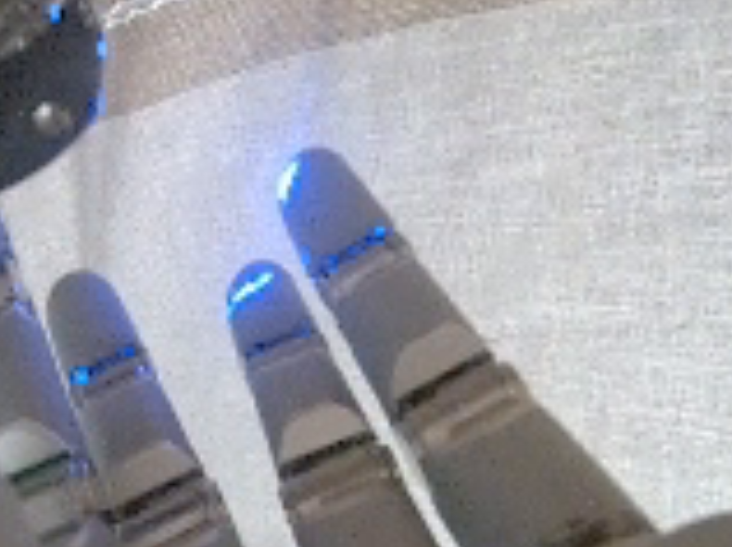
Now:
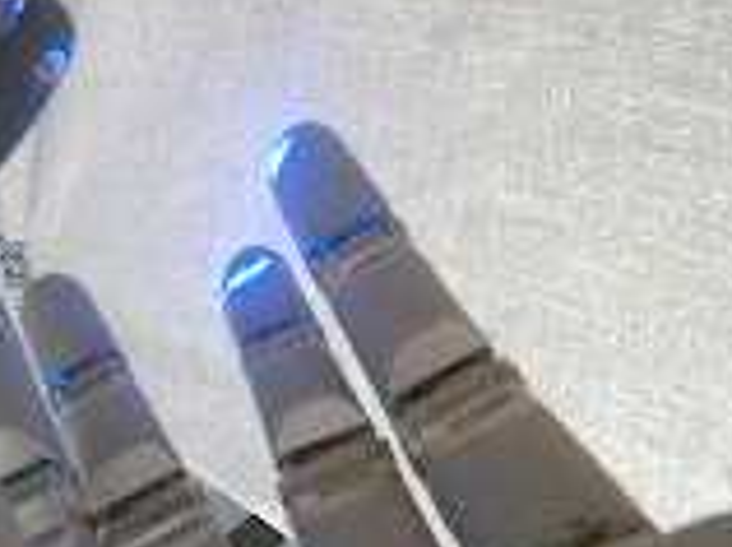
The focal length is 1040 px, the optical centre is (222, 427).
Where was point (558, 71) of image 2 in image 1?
[585, 173]
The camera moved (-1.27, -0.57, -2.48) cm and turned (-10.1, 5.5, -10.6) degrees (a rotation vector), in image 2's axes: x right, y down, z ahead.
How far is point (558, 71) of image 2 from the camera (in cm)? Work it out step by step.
Match in image 1: (585, 173)
Lens distortion: small, but non-square pixels can throw off triangulation
Depth ~ 46.8 cm
